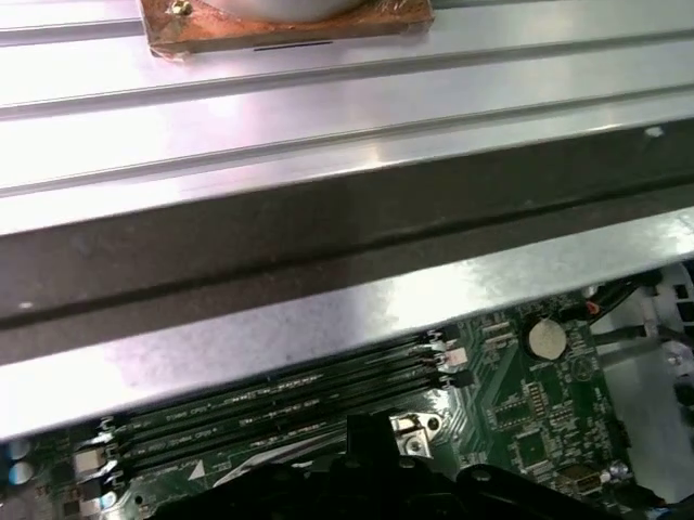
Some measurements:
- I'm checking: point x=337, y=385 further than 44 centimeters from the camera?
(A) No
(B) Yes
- A
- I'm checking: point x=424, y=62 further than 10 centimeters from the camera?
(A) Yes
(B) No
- A
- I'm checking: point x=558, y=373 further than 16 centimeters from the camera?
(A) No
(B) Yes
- B
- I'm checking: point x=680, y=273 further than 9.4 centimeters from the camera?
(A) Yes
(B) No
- A
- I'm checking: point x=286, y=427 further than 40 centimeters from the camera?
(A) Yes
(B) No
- B
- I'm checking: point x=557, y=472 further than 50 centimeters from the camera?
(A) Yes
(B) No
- B
